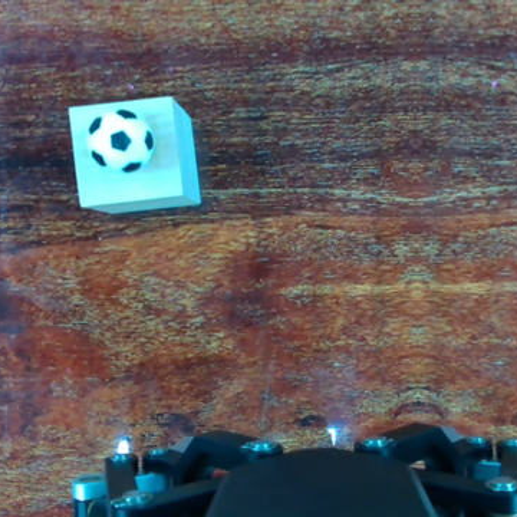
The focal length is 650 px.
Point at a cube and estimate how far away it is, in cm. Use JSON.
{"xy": [155, 187], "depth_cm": 38.2}
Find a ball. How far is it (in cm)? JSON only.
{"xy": [121, 141], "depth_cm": 35.0}
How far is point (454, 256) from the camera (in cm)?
44.8
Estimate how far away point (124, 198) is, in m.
0.38
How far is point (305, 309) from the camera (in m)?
0.45
